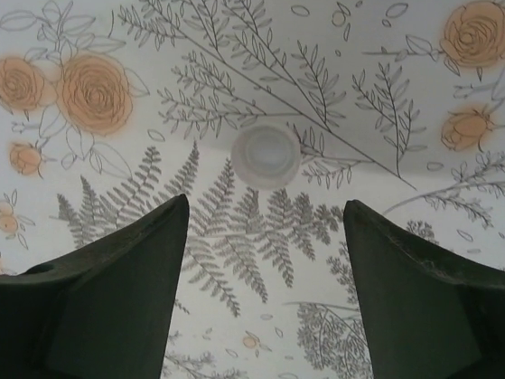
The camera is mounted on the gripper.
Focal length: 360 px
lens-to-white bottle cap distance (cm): 17.0
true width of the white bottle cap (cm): 3.4
